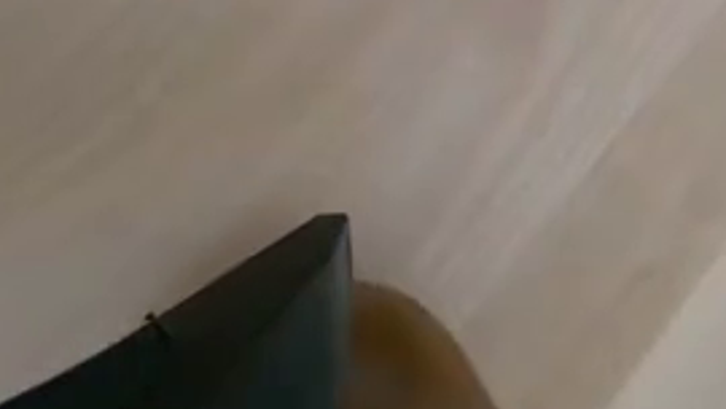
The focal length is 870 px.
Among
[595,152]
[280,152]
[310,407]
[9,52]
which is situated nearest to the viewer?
[310,407]

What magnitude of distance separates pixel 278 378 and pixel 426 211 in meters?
0.095

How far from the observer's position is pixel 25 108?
0.458ft

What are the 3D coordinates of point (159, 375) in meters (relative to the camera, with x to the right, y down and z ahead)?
(-0.015, 0.012, 0.069)

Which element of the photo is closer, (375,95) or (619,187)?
(375,95)

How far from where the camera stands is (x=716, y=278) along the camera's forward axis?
209 millimetres

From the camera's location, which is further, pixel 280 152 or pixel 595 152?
pixel 595 152

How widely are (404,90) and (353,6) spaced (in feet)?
0.062

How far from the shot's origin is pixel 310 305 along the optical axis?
88 mm

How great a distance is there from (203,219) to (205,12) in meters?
0.036

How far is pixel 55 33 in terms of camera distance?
13.8 centimetres

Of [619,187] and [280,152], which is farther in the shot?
[619,187]

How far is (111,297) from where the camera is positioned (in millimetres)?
155

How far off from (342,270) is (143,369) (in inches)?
1.26

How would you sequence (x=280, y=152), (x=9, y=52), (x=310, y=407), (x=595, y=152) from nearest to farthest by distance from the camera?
1. (x=310, y=407)
2. (x=9, y=52)
3. (x=280, y=152)
4. (x=595, y=152)

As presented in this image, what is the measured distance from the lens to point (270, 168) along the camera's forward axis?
157 millimetres

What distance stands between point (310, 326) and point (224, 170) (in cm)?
7.1

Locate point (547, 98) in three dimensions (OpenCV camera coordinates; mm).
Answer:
(38, -22, 174)

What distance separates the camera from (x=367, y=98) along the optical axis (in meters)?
0.160

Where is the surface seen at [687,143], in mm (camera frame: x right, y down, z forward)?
(74, -14, 192)

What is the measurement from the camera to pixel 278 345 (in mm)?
79

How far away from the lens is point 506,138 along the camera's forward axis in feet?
0.570
